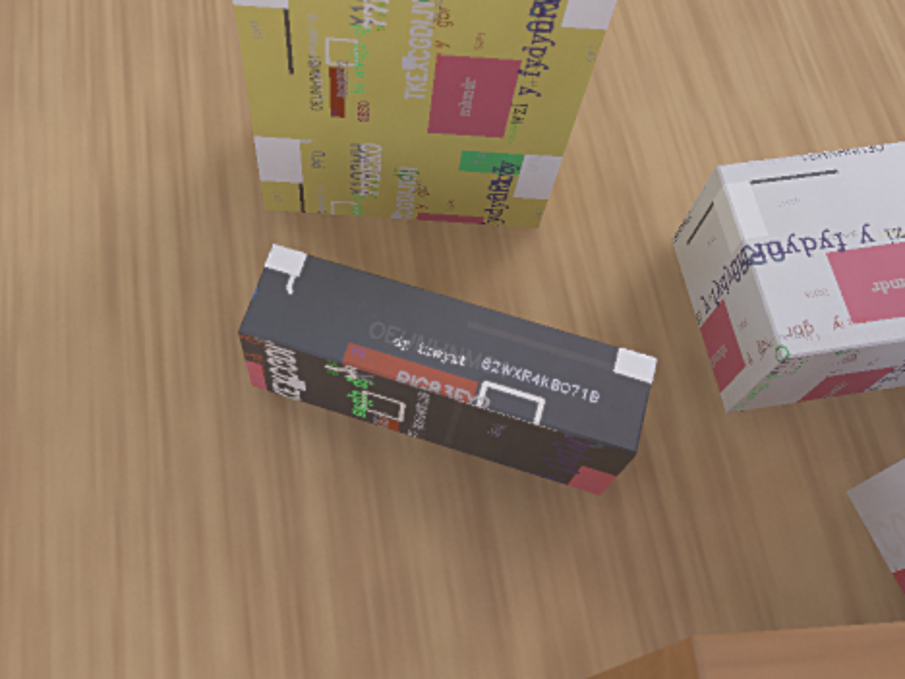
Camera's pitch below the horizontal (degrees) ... 68
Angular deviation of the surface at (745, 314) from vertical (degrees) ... 0
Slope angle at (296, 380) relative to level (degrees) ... 90
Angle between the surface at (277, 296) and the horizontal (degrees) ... 0
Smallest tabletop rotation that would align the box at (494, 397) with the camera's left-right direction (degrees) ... 16
